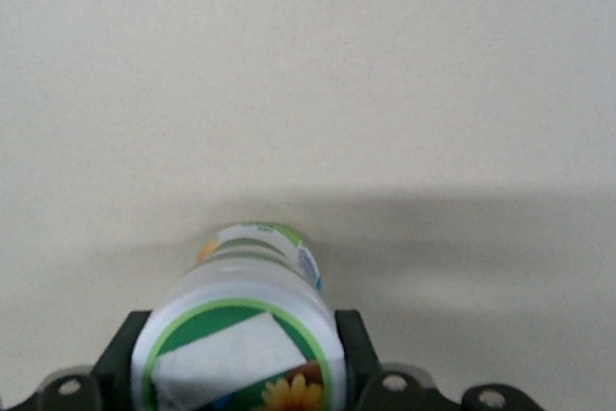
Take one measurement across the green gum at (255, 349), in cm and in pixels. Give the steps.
Physical span: about 4.9 cm
Edge pixels: (135, 349), (341, 349)
Apparent span = 341 - 135 = 206 px
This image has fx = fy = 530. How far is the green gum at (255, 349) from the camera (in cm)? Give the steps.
Distance from the camera = focal length * physical span / apparent span = 530 * 4.9 / 206 = 12.6 cm
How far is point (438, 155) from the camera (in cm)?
21.1
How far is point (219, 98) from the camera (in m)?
0.212
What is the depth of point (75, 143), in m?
0.215
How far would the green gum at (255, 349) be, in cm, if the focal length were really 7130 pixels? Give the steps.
Distance from the camera = focal length * physical span / apparent span = 7130 * 4.9 / 206 = 169.6 cm
